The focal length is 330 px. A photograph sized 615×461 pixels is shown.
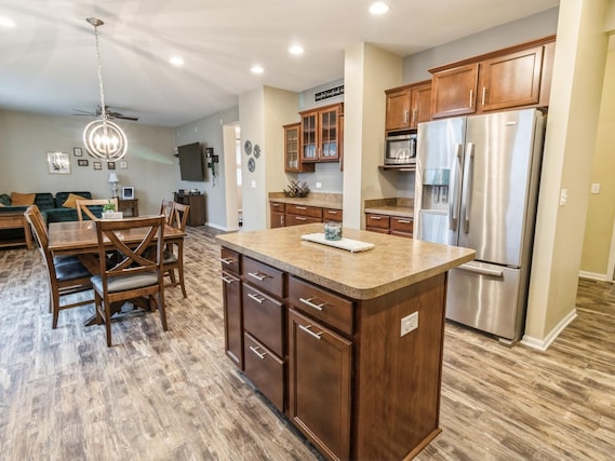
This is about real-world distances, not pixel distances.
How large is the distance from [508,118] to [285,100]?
12.6ft

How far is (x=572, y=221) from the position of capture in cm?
262

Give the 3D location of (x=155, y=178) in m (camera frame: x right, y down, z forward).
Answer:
(-4.14, -1.41, 9.13)

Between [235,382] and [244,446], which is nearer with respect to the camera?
[244,446]

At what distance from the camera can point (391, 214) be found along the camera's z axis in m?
3.48

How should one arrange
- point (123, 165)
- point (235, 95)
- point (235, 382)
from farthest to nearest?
point (123, 165)
point (235, 95)
point (235, 382)

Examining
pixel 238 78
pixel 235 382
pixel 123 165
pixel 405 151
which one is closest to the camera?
pixel 235 382

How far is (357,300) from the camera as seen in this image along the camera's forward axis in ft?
3.93

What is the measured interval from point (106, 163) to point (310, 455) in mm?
8906

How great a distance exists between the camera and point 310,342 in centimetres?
143

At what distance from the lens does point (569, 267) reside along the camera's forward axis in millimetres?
2727

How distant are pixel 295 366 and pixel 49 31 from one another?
3.90m

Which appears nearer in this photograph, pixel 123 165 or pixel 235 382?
pixel 235 382

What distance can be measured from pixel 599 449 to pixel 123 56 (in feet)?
17.2

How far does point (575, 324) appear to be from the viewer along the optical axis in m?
2.84

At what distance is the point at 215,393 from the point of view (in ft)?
6.59

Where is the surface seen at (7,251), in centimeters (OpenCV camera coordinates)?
(-503, 34, 568)

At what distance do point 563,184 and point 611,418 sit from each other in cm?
149

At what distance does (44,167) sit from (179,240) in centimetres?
672

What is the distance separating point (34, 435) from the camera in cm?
169

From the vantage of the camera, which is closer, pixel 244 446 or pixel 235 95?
pixel 244 446

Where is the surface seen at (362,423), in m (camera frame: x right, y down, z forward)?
(0.21, 0.75, 1.28)

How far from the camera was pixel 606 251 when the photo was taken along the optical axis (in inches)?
156
